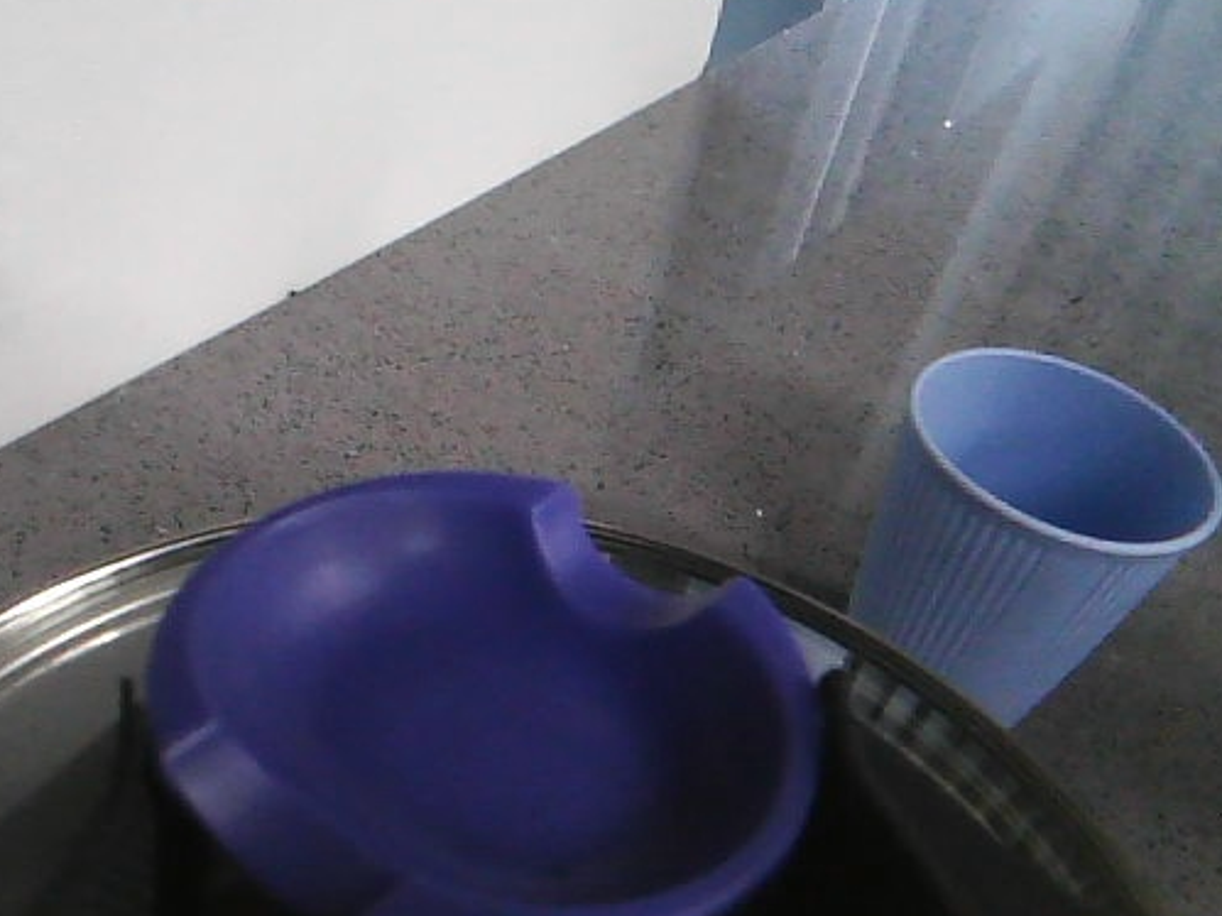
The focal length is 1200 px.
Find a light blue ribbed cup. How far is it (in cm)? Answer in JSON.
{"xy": [1044, 498], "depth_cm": 36.1}
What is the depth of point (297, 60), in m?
0.429
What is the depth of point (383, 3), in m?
0.453
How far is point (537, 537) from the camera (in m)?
0.132
